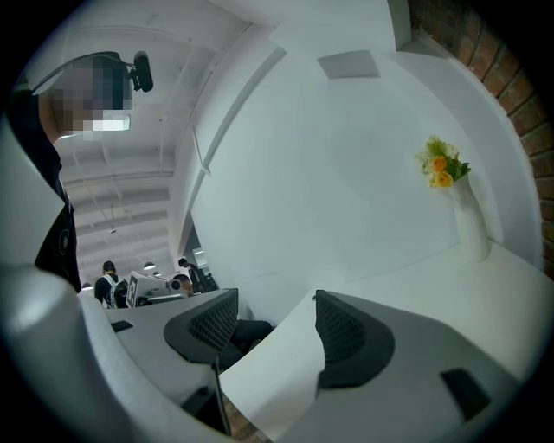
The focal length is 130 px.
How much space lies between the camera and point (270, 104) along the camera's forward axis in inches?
24.76

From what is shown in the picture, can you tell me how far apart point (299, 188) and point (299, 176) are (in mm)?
55

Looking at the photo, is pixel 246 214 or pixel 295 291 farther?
pixel 246 214

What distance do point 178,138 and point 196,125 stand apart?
0.97m

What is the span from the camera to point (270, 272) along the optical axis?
0.87 metres

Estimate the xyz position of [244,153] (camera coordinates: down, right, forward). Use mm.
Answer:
(-487, -234, 840)

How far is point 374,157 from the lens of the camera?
390 mm

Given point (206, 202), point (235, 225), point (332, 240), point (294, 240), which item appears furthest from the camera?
point (206, 202)

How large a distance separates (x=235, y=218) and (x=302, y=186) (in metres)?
0.63

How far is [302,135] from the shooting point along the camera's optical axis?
1.834 feet

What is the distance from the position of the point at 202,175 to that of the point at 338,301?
1651mm

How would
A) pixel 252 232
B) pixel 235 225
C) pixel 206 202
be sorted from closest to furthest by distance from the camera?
pixel 252 232
pixel 235 225
pixel 206 202

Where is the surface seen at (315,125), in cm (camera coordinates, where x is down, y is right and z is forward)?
(-45.1, 17.2, 50.7)

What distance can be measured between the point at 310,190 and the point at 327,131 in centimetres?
28.1

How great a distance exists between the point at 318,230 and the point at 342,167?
300 millimetres

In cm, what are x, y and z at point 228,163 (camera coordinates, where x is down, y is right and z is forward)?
(-48.4, -40.1, 98.1)

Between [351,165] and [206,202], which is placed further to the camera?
[206,202]

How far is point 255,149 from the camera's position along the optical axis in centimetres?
76.7

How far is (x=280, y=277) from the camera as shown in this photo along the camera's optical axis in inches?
31.94

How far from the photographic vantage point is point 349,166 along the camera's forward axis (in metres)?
0.46

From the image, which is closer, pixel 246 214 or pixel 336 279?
pixel 336 279

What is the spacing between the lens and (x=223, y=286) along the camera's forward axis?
150.3 cm

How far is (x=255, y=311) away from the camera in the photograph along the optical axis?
1.12 m
